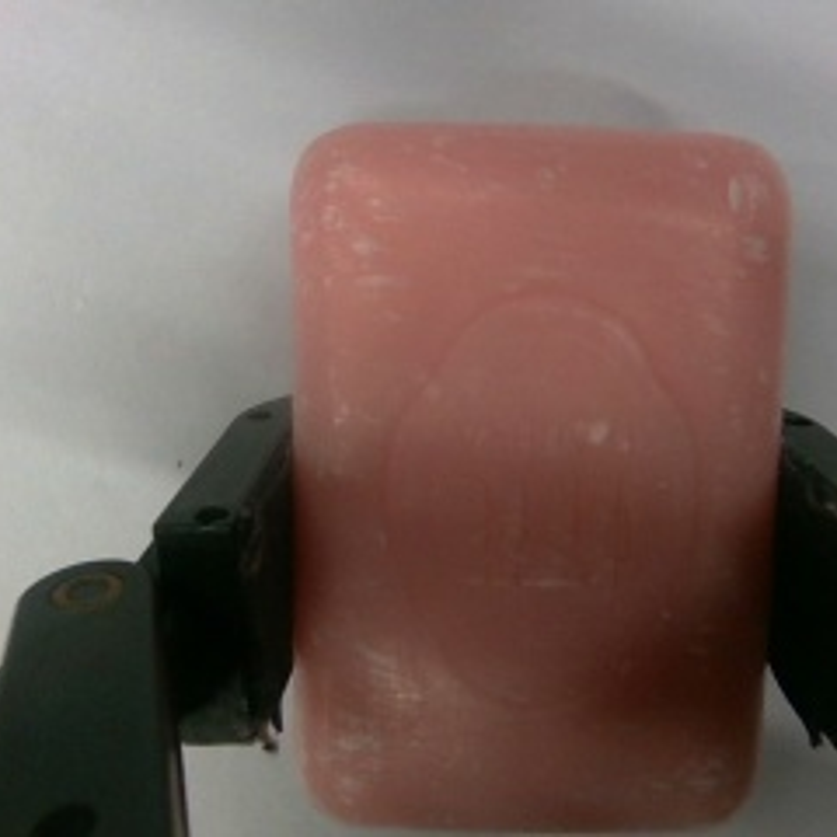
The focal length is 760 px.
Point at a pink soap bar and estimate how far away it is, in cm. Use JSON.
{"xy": [538, 472], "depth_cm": 6.7}
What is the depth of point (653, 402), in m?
0.07
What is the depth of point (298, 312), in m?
0.07
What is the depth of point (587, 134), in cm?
6.9
